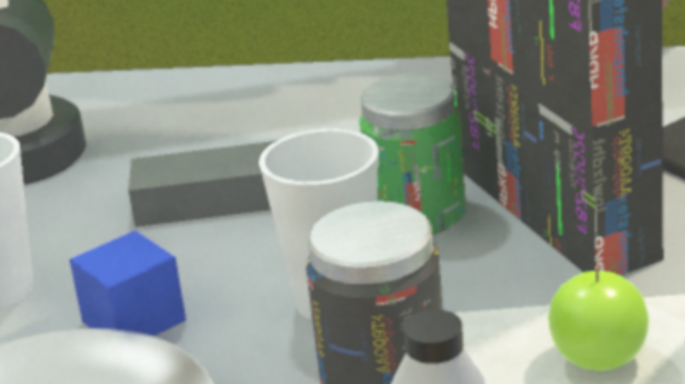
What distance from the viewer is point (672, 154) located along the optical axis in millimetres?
1135

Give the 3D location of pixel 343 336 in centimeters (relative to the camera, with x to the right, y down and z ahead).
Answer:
(0.1, 8.2, 86.6)

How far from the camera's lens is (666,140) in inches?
45.47

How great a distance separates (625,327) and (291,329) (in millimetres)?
227

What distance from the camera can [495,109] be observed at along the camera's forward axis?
3.541ft

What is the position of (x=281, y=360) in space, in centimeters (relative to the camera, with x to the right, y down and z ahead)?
(-3.9, 10.7, 97.3)

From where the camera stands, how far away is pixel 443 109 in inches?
41.31

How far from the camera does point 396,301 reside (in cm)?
85.1

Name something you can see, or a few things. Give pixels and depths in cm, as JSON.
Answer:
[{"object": "cube", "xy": [128, 286], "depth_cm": 98.4}, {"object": "box", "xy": [556, 4], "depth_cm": 95.3}]

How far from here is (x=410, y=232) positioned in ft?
2.837

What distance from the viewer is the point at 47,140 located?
3.983ft

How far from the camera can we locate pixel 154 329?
1009 millimetres
